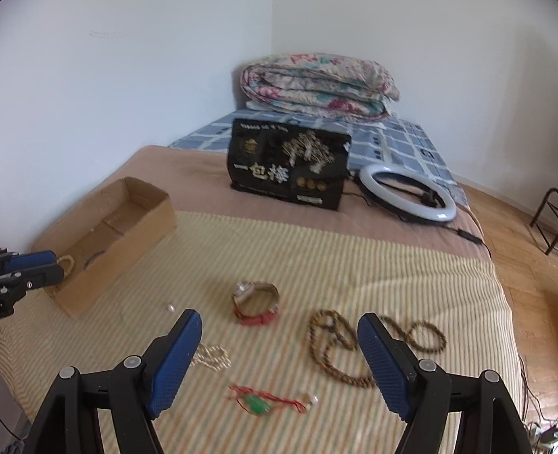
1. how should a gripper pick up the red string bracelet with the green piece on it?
pinch it gently by the cord and lift slowly so it doesn't snag or tangle.
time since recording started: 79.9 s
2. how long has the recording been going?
it's been going for 79.9 s.
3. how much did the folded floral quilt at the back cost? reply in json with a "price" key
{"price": "can't tell from the photo"}
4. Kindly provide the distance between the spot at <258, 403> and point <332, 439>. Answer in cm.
8.8 cm
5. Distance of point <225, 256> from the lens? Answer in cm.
37.2 cm
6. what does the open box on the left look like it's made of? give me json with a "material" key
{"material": "cardboard"}
